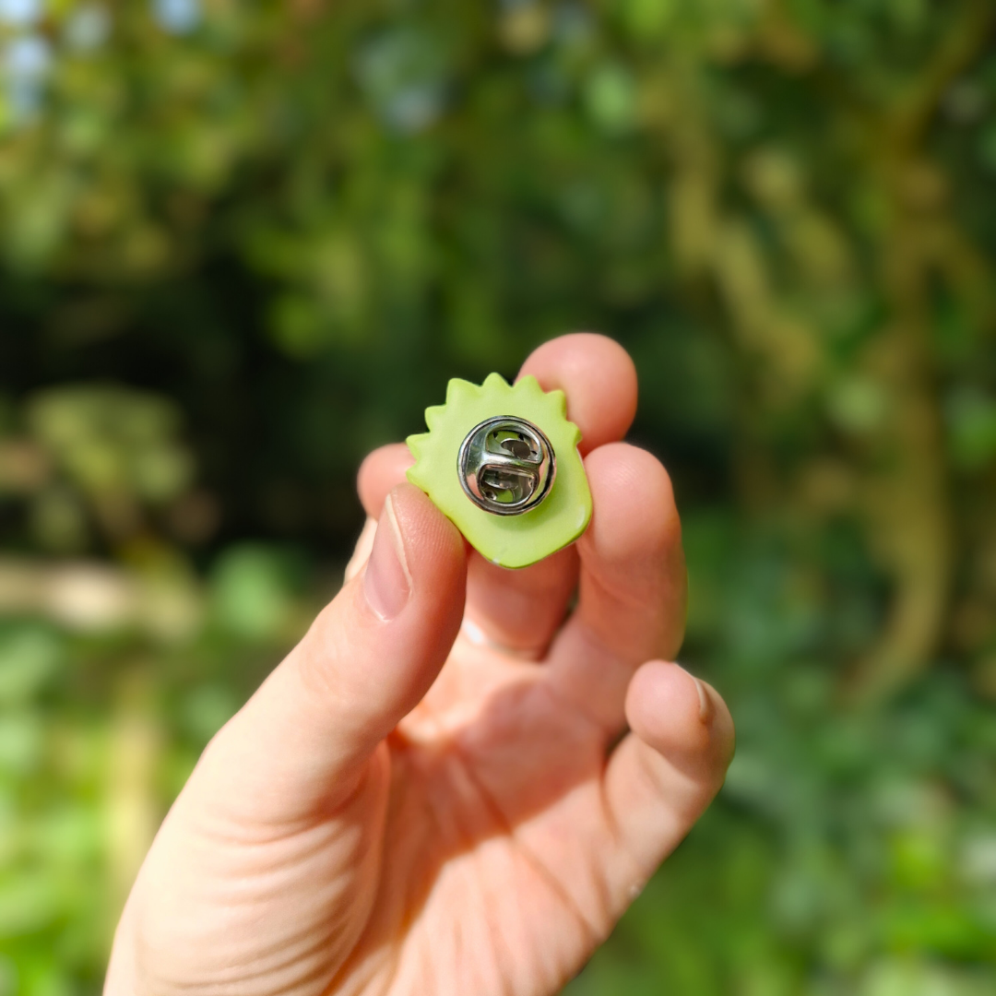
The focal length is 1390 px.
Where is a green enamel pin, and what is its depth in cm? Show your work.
Position in the image: (504, 469)
Opposite edges: (450, 382), (558, 549)
Apparent size = √((558 − 450)² + (549 − 382)²) = 199 px
Physical size ≈ 2.3 cm
Depth = focal length × physical size / apparent size = 1390 × 2.3 / 199 = 16.1 cm
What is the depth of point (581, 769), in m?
0.184
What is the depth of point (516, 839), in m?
0.181
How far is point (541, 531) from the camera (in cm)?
15.9
